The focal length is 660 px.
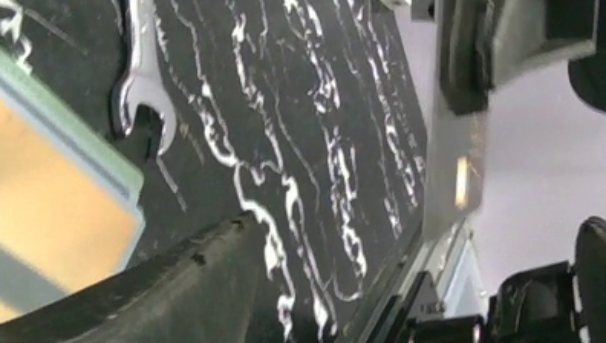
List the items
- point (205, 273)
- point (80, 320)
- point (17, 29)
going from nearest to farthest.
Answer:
1. point (80, 320)
2. point (205, 273)
3. point (17, 29)

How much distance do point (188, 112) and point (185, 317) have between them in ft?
0.77

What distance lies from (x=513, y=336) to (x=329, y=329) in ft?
0.47

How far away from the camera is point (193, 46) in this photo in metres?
0.35

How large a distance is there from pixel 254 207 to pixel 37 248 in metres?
0.16

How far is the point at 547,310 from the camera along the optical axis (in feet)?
1.51

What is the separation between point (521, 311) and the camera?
47.2cm

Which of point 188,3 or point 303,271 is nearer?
point 188,3

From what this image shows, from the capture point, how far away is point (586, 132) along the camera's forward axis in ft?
2.25

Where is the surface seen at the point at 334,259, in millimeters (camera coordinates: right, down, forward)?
(23, 59, 448)

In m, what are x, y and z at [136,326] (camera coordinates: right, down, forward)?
(-0.021, 0.020, 0.094)

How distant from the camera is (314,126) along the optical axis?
0.46 metres

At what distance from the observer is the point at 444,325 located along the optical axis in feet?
1.64

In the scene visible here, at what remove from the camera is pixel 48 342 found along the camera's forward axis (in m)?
0.08

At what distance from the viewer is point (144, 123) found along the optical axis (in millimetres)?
305

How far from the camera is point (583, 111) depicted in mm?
678

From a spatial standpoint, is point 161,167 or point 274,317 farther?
point 274,317

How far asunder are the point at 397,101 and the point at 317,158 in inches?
8.21

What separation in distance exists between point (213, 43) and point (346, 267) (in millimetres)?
183

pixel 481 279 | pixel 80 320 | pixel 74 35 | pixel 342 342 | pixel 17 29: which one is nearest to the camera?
pixel 80 320

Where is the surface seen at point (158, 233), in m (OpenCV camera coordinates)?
(-0.060, 0.026, 0.299)

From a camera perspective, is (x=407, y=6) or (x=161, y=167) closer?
(x=161, y=167)

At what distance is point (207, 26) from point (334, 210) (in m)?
0.16
